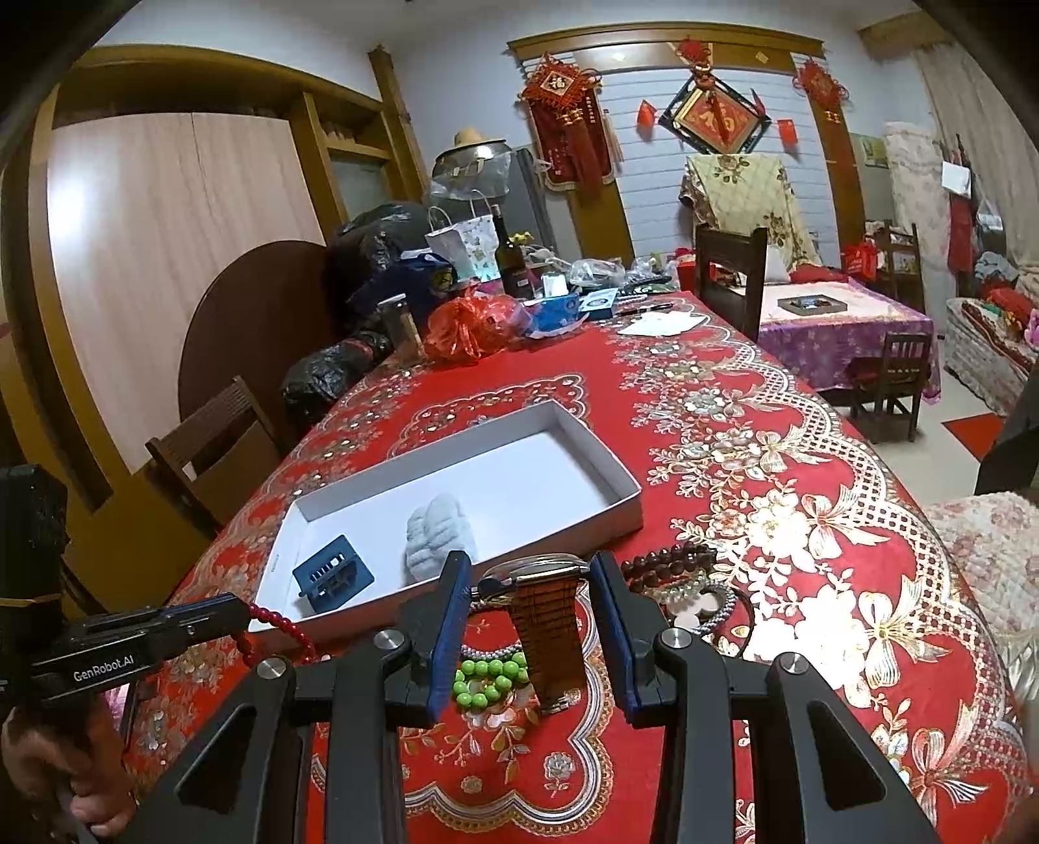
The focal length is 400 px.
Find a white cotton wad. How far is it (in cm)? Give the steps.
Pixel: (438, 528)
Edges: (406, 547), (469, 523)
Size in the image = √((469 − 406)² + (547 − 523)²) = 67 px
Real size ≈ 5.3 cm
Distance from the camera = focal length × real size ÷ size in the image = 400 × 5.3 ÷ 67 = 31.6 cm
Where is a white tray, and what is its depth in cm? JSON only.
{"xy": [536, 482], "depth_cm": 39.1}
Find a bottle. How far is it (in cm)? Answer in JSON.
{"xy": [510, 256], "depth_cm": 99.0}
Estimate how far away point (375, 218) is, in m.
1.31
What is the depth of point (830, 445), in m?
0.30
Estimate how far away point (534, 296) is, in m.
1.02
